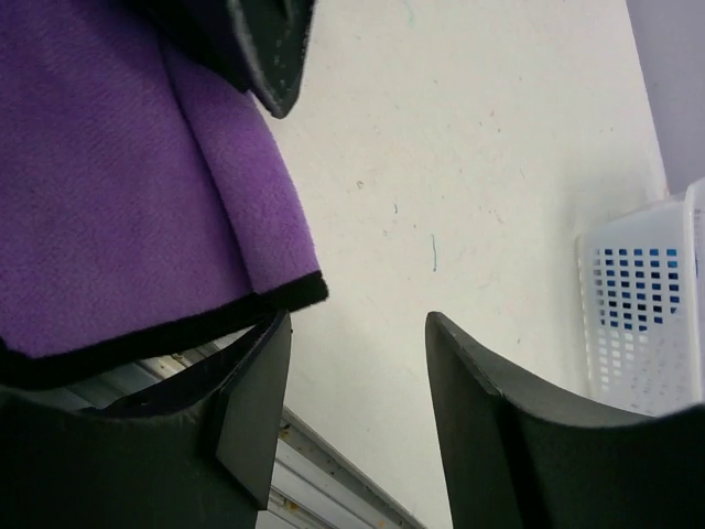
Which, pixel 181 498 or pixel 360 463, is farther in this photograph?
pixel 360 463

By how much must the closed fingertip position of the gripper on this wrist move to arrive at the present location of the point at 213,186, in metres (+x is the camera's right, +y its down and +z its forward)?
(-0.054, -0.049, 0.011)

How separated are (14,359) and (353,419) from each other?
15.7 centimetres

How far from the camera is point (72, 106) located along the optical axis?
0.430 ft

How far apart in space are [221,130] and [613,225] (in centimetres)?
39.1

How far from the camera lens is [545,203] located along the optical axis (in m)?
0.399

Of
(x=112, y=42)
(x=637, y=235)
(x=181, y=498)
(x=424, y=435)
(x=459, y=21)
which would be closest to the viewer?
(x=181, y=498)

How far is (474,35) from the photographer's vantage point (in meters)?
0.319

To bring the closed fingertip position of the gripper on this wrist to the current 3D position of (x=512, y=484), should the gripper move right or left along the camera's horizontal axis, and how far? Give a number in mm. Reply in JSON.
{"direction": "right", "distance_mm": 25}

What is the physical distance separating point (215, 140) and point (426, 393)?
0.658 ft

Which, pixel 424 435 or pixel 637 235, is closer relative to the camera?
pixel 424 435

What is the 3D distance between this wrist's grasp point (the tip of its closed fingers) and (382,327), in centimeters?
10.3

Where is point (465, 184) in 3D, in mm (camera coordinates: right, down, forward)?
(74, -62, 309)

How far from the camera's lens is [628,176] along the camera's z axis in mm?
580

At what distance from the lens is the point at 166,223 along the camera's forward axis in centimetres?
14.9

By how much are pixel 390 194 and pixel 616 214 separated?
421mm

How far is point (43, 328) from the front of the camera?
124mm

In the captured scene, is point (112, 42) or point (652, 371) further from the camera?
point (652, 371)

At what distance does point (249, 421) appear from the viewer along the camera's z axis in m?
0.098

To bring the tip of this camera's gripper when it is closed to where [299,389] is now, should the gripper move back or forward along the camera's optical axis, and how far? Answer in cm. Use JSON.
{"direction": "forward", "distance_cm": 6.1}

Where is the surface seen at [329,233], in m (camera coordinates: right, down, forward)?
(-0.016, -0.020, 0.223)

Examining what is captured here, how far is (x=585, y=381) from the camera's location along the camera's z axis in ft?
1.532

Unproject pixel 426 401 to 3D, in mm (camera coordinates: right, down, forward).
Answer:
(42, 84, 279)

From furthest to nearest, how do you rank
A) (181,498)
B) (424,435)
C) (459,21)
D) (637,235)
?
1. (637,235)
2. (459,21)
3. (424,435)
4. (181,498)

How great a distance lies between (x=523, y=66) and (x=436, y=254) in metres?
0.209

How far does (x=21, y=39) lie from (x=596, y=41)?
569 mm

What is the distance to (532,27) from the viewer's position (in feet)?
1.264
